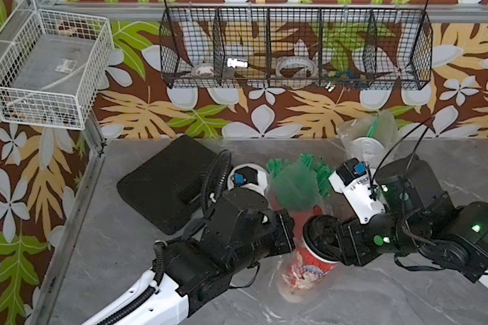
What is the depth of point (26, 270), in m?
0.932
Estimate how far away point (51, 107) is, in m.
0.786
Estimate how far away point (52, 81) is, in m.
0.833
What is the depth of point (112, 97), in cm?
115.4
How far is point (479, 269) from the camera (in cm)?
48.8
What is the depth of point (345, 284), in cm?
96.1
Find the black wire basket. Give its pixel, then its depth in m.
(356, 39), 0.983 m
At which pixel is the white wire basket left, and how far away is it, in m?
(45, 66), 0.868 m
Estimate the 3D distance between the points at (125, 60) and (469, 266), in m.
0.914
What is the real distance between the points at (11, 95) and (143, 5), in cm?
34.5
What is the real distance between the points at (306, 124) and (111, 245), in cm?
59.8
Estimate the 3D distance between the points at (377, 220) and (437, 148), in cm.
70.2
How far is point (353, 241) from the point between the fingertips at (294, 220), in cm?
17.9
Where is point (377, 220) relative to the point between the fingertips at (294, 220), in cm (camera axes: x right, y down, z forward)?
11.3, -1.3, -15.6
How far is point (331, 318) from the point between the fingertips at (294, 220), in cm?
27.0
